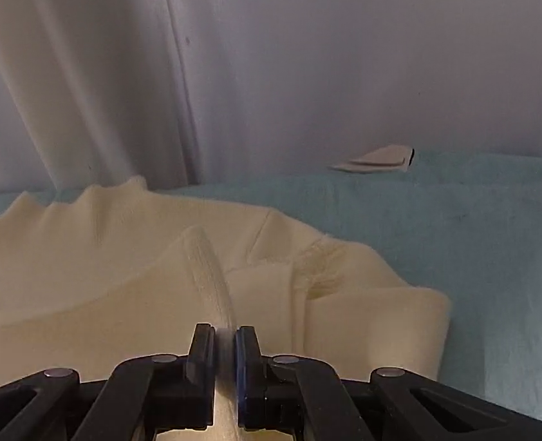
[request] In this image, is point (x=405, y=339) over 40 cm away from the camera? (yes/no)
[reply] No
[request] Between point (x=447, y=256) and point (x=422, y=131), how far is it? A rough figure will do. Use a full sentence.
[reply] The real-world distance between point (x=422, y=131) and point (x=447, y=256) is approximately 19 cm.
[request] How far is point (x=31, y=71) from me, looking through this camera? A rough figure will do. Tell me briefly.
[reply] The image puts point (x=31, y=71) at a depth of 35 cm.
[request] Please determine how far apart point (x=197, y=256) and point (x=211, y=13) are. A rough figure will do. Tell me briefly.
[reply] Point (x=197, y=256) and point (x=211, y=13) sit about 26 cm from each other.
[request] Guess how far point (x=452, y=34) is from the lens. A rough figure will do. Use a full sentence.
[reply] From the look of it, point (x=452, y=34) is 35 cm from the camera.
